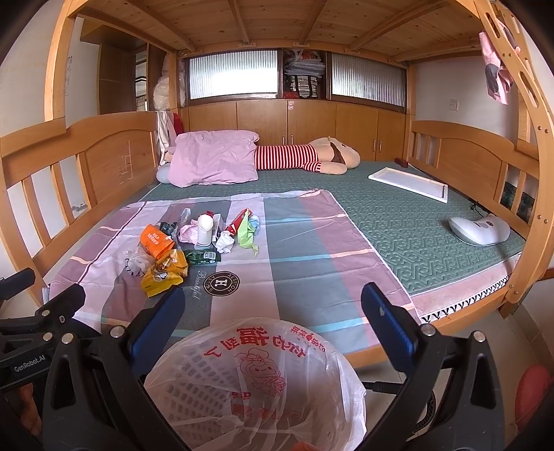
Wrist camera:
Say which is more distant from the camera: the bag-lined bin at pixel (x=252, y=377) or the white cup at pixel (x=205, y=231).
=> the white cup
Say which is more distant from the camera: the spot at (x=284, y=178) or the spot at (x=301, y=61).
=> the spot at (x=301, y=61)
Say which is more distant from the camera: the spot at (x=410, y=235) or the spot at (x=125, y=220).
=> the spot at (x=125, y=220)
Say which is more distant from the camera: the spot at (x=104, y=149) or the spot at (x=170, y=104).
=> the spot at (x=170, y=104)
